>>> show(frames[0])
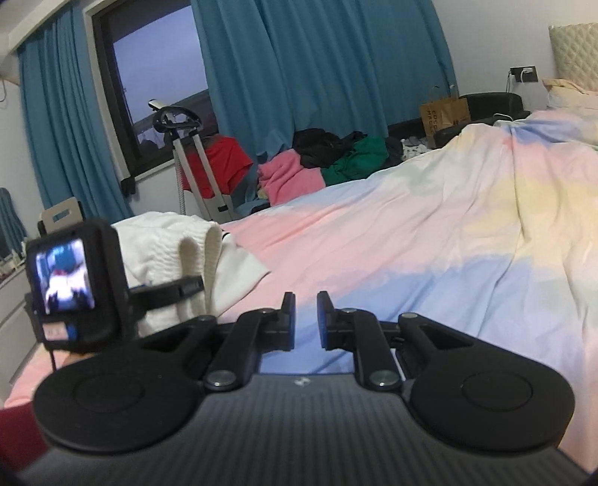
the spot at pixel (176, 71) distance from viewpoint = 61.7 inches
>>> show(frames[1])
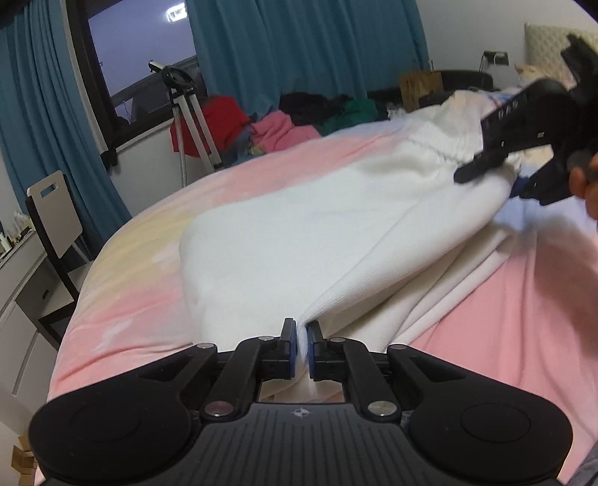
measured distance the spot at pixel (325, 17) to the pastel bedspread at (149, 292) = 77.4 inches
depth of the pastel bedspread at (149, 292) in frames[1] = 14.8 inches
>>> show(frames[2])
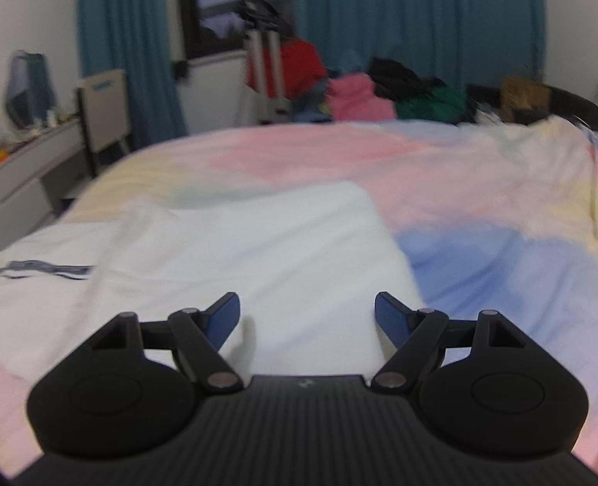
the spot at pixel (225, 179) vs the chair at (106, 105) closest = The spot at pixel (225, 179)
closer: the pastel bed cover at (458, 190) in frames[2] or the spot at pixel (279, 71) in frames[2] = The pastel bed cover at (458, 190) in frames[2]
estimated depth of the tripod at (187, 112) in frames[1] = 41.6 inches
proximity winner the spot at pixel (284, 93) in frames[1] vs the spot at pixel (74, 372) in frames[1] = The spot at pixel (74, 372) in frames[1]
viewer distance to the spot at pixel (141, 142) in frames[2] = 68.7 inches
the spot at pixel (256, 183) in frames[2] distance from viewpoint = 16.6 inches
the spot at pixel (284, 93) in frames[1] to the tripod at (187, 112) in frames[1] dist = 30.9 inches
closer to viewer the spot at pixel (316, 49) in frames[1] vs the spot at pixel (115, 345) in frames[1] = The spot at pixel (115, 345) in frames[1]
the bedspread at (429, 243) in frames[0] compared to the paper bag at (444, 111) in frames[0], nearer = The bedspread
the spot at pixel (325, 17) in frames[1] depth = 53.3 inches
